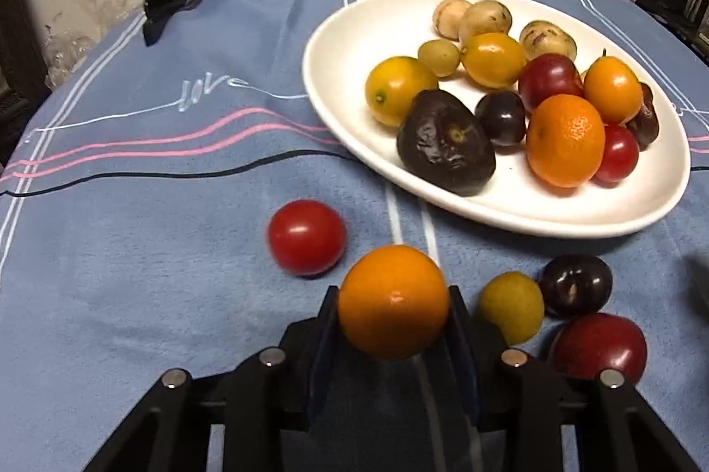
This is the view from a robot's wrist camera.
Wedging a spacer between the red tomato @ x=307, y=236 and the yellow-green fruit @ x=512, y=306, should it be placed just left or right of the yellow-green fruit @ x=512, y=306 in the image?
Answer:
left
Counting pixel columns from the left edge, does the dark plum @ x=575, y=285 come after the middle column?
Answer:
yes
